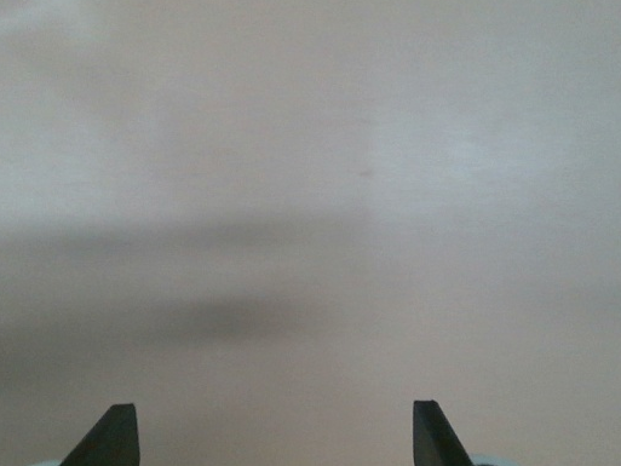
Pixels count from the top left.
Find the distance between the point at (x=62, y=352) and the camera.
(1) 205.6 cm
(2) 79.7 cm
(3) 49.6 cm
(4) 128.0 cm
(3) 49.6 cm

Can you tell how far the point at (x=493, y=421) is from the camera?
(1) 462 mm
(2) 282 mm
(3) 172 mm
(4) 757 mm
(1) 462 mm

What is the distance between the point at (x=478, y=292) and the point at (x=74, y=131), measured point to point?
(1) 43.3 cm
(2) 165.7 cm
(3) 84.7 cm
(1) 43.3 cm

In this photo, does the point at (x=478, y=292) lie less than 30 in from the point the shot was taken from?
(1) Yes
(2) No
(1) Yes

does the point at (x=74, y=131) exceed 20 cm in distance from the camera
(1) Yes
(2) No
(1) Yes

